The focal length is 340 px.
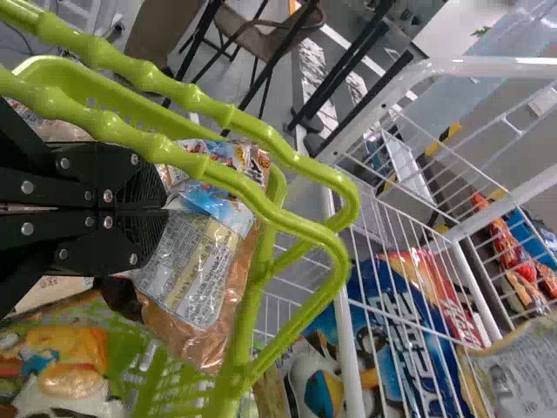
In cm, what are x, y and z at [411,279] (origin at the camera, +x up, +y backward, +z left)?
(-9.2, -43.0, -16.2)

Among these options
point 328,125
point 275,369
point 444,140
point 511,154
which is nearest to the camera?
point 275,369

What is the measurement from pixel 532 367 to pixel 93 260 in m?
0.361

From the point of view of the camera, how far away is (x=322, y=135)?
9.177 feet

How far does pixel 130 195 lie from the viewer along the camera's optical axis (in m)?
0.148

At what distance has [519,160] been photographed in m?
1.614

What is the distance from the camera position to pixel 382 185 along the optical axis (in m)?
2.538

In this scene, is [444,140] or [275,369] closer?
[275,369]

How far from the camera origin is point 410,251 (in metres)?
0.475

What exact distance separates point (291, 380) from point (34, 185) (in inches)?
16.43

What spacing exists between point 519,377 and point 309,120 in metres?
2.637

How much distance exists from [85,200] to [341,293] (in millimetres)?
217

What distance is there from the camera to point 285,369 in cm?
44.9

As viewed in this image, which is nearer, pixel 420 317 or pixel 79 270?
pixel 79 270

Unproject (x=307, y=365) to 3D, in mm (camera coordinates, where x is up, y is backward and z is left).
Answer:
(-201, -432, -32)

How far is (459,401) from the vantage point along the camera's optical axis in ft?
1.139

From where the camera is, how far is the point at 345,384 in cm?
24.0

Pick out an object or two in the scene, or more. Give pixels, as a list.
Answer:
- snack bag (187, 270)
